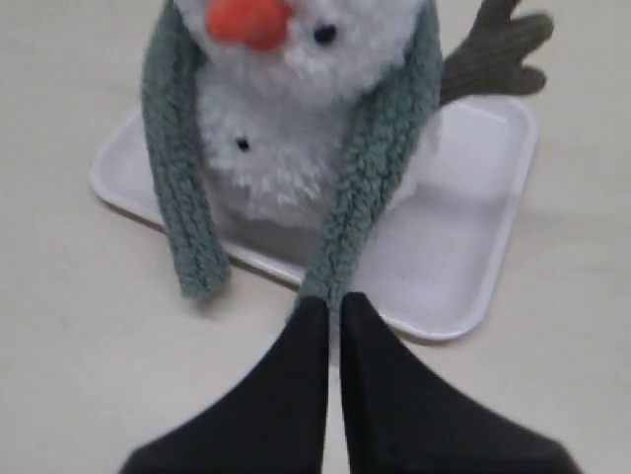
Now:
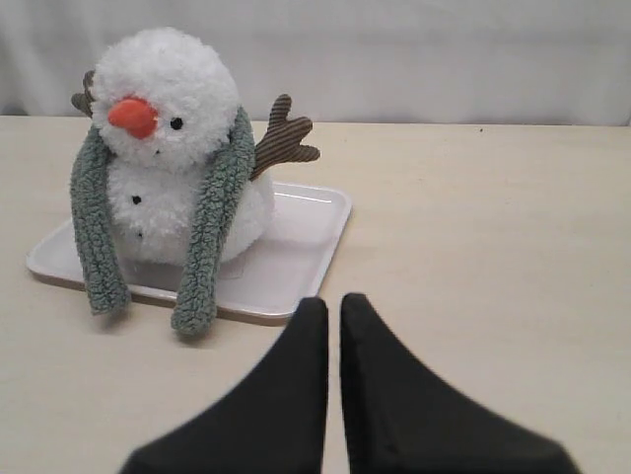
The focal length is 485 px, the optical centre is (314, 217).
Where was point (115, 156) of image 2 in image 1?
[210, 62]
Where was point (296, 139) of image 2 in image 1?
[516, 60]
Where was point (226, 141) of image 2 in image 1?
[400, 64]
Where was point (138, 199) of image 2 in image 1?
[246, 146]
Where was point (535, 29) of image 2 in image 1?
out of view
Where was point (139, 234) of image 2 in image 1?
[245, 193]
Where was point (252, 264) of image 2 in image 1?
[391, 223]
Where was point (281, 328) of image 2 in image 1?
[434, 348]
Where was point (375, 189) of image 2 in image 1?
[572, 102]
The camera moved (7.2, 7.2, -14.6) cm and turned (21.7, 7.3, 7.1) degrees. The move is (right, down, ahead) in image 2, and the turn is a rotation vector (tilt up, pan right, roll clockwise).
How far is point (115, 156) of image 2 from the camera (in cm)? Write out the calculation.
In image 1: (210, 62)
Lens distortion: small
Corrected for the turn = (210, 62) rotated by (-21.7, -7.3, -7.1) degrees = (141, 266)
Disparity in y = 266 - 156 = 110 px
Pixels from centre = 266 - 217 = 49 px
Depth = (focal length * move down - pixels from centre * move ahead) / disparity = (485 * 7.2 - 49 * (-14.6)) / 110 = (3492 - (-715.4)) / 110 = 4207.4 / 110 = 38.2 cm
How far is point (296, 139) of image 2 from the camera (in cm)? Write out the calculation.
In image 1: (516, 60)
Lens distortion: small
Corrected for the turn = (516, 60) rotated by (-21.7, -7.3, -7.1) degrees = (430, 233)
Disparity in x = 430 - 296 = 134 px
Pixels from centre = 430 - 314 = 116 px
Depth = (focal length * move right - pixels from centre * move ahead) / disparity = (485 * 7.2 - 116 * (-14.6)) / 134 = (3492 - (-1693.6)) / 134 = 5185.6 / 134 = 38.7 cm
